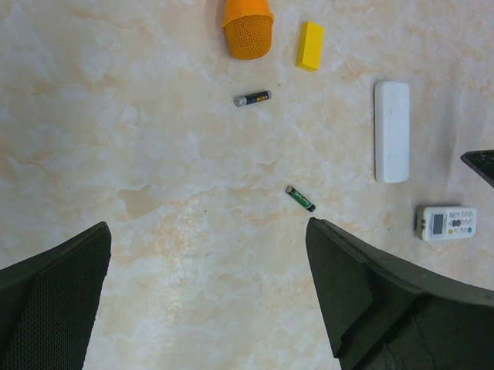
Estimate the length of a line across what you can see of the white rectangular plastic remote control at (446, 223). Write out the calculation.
True size ≈ 4.9 cm
Opposite edges: (446, 206), (447, 239)
Size in the image = √((447 - 446)² + (239 - 206)²) = 33 px
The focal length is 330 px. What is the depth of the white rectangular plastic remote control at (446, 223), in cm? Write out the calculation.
Depth = focal length · true size / size in the image = 330 · 4.9 / 33 = 49.0 cm
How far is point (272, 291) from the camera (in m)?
0.38
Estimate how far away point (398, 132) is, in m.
0.44
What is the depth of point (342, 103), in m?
0.42
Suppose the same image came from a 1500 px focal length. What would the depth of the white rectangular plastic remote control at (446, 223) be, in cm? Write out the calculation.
Depth = focal length · true size / size in the image = 1500 · 4.9 / 33 = 222.7 cm
